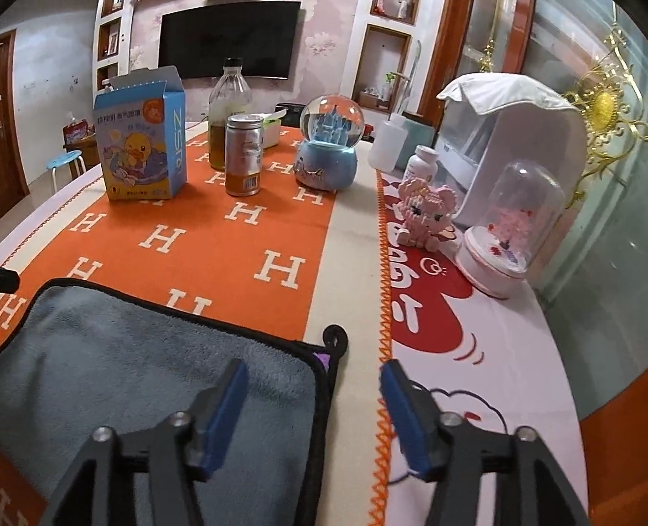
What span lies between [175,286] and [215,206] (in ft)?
0.51

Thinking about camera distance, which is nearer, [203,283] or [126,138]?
[203,283]

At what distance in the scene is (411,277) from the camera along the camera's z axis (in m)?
0.32

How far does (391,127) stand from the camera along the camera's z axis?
529 mm

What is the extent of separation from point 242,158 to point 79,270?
0.837 ft

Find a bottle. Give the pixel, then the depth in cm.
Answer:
[227,110], 39.3 cm

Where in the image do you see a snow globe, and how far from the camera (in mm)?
[330, 142], 407 mm

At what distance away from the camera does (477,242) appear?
0.33 metres

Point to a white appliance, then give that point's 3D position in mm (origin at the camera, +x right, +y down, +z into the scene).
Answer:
(509, 128), at (269, -203, 306)

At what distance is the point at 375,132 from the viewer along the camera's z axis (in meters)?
1.77

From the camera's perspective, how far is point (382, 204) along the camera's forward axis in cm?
44.2

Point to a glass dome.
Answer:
[511,238]

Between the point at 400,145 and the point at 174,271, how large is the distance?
0.51m

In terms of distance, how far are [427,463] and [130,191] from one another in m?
0.46

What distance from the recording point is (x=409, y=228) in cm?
36.1

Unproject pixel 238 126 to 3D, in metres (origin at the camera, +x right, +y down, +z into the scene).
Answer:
(-0.110, -0.183, 0.325)

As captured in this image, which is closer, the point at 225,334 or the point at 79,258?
the point at 225,334

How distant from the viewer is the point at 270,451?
136 mm

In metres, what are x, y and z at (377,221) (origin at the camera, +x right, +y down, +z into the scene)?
(0.077, -0.060, 0.396)

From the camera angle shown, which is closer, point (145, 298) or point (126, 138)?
point (145, 298)

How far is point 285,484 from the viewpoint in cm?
12.0
